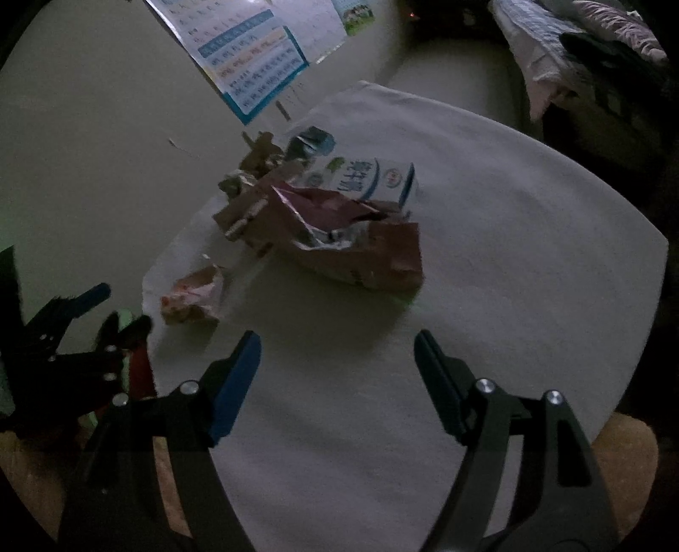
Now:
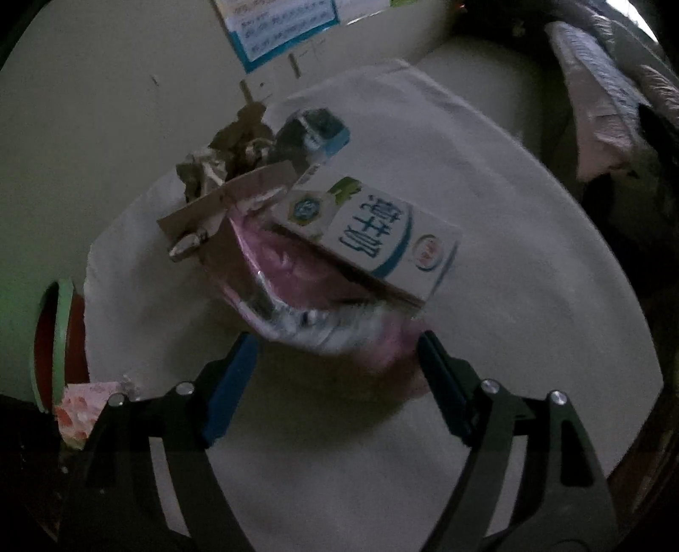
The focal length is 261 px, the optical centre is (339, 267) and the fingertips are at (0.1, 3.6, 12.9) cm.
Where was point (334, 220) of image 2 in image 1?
[332, 180]
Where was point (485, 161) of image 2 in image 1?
[438, 128]
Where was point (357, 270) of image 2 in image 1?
[353, 200]
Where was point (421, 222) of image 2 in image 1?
[384, 165]
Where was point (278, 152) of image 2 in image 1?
[288, 160]
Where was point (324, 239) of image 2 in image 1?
[330, 189]
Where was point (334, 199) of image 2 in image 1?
[330, 171]
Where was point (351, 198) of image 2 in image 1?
[340, 167]
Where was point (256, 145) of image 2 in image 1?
[272, 159]
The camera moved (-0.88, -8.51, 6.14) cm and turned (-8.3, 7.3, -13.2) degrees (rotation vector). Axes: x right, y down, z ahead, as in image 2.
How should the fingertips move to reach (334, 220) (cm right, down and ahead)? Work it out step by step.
Same point in image 1: (332, 180)
Lens distortion: small
Without the rotation = (332, 180) rotated by (8.3, -7.3, 13.2) degrees = (323, 132)
Parallax in y = 132 - 220 = -88 px
Pixels from centre = 132 - 267 = -135 px
Depth = (focal length × move down - pixels from centre × move ahead) / parallax = (261 × (-8.51) - (-135) × 6.14) / (-88) = (-2221.11 - (-828.9)) / (-88) = -1392.21 / (-88) = 15.8 cm
Right of the camera = (x - centre x) × depth / focal length = (334 - 339) × 15.8 / 261 = -0.3 cm
Down from the camera = (y - centre y) × depth / focal length = (220 - 267) × 15.8 / 261 = -2.8 cm
Offset = (right, down, depth) - fingertips = (-0.3, -2.8, 15.8) - (0.1, 3.6, 12.9) = (-0.4, -6.4, 2.9) cm
Between the fingers? no
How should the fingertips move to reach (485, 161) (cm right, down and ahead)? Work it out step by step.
Same point in image 1: (438, 128)
Lens distortion: too large to triangulate
Estimated depth ≈ 19.4 cm
Right of the camera ≈ 13.2 cm
Down from the camera ≈ -9.6 cm
Offset = (right, down, depth) - fingertips = (13.2, -9.6, 19.4) - (0.1, 3.6, 12.9) = (13.1, -13.2, 6.5) cm
Between the fingers? no
